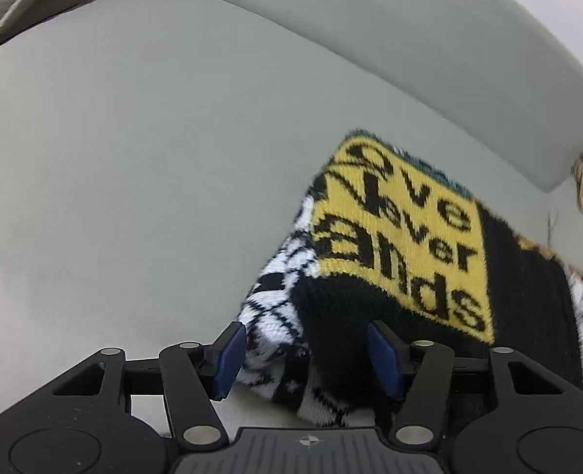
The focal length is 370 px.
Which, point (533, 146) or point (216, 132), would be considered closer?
point (216, 132)

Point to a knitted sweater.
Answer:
(411,260)

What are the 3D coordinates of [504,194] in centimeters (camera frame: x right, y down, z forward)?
(32.0, -6.7, 48.7)

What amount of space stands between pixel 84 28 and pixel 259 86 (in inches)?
9.67

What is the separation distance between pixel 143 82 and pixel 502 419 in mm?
386

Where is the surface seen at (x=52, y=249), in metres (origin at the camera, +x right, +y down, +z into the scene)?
(-0.162, 0.008, 0.211)

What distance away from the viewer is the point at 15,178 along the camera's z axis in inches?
8.82

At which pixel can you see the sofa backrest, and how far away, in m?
[357,20], 0.505 m

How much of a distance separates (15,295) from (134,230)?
98 mm

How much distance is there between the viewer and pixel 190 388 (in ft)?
0.259

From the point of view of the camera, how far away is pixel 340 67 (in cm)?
49.0

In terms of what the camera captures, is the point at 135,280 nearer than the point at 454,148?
Yes

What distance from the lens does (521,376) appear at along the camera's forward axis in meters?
0.078

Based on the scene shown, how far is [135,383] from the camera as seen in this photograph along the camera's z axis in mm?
89

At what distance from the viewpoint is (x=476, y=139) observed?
0.553 meters

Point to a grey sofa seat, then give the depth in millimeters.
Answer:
(113, 191), 253 millimeters

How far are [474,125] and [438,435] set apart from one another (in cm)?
60.7

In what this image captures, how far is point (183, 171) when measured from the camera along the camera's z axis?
28.7 cm

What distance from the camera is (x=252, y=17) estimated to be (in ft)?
1.626

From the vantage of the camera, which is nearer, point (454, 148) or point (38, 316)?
point (38, 316)
